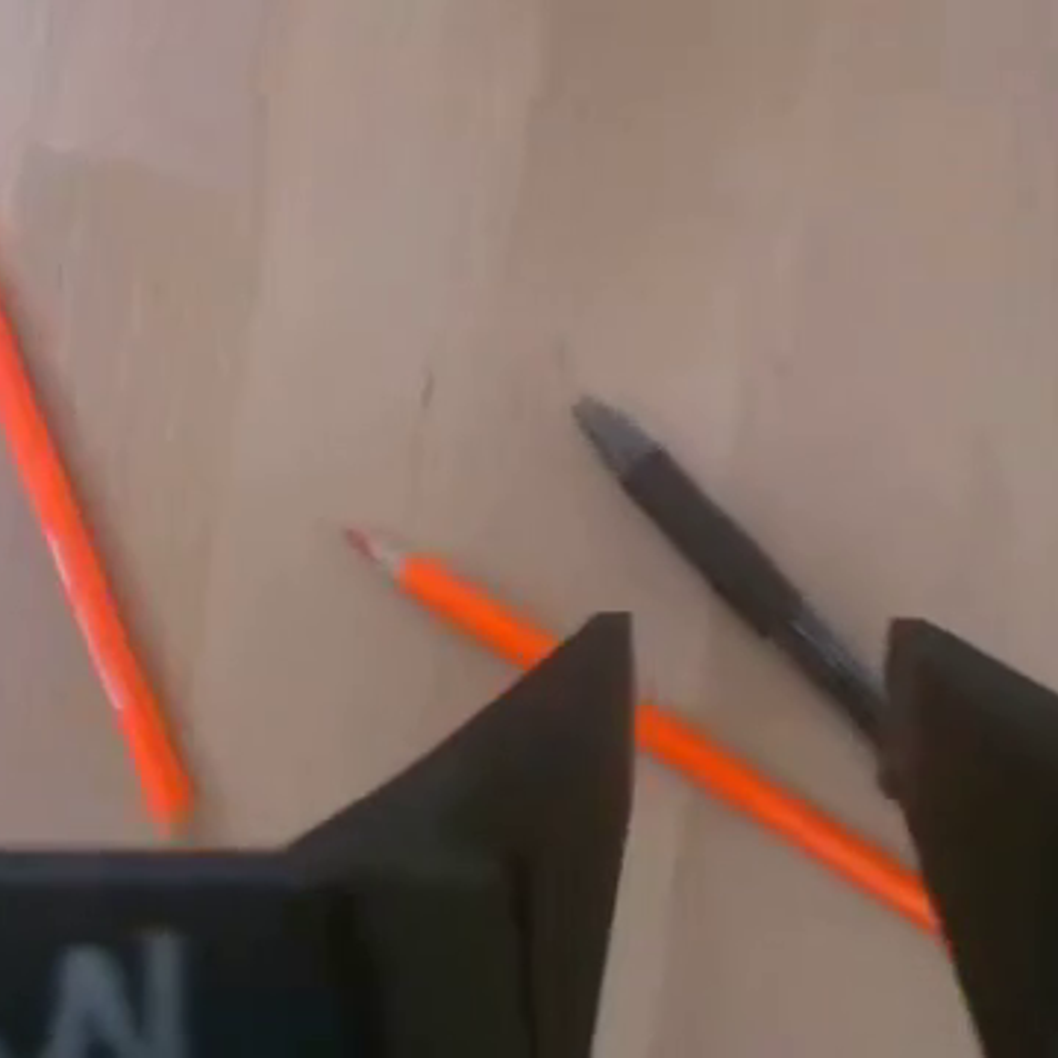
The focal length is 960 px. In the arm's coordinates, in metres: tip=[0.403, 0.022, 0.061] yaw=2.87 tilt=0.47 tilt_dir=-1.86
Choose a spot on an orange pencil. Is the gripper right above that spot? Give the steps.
Orange pencil: at (683, 747)
Going straight down, the gripper lands at: (714, 662)
Offset right in the image ≈ -0.006 m
Offset up in the image ≈ -0.015 m
Image right, in the arm's axes = (cos(yaw), sin(yaw)) = (cos(2.87), sin(2.87)) = (-0.963, 0.268)
Image up, in the arm's axes = (-sin(yaw), cos(yaw)) = (-0.268, -0.963)
Move = offset right × image right + offset up × image up = -0.006 × (-0.963, 0.268) + (-0.015) × (-0.268, -0.963) = (0.010, 0.013) m
New position = tip + move = (0.403, 0.022) + (0.010, 0.013) = (0.413, 0.035) m
Length of the move = √(0.010² + 0.013²) = 0.016 m
Lined up (within 0.02 m)? 0.016 < 0.02, so yes
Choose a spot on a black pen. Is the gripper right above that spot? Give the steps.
Black pen: at (724, 574)
Going straight down, the gripper lands at: (714, 662)
Offset right in the image ≈ 0.001 m
Offset up in the image ≈ 0.017 m
Image right, in the arm's axes = (cos(yaw), sin(yaw)) = (cos(2.87), sin(2.87)) = (-0.963, 0.268)
Image up, in the arm's axes = (-sin(yaw), cos(yaw)) = (-0.268, -0.963)
Move = offset right × image right + offset up × image up = 0.001 × (-0.963, 0.268) + 0.017 × (-0.268, -0.963) = (-0.006, -0.016) m
New position = tip + move = (0.403, 0.022) + (-0.006, -0.016) = (0.397, 0.006) m
Length of the move = √((-0.006)² + (-0.016)²) = 0.017 m
Lined up (within 0.02 m)? 0.017 < 0.02, so yes
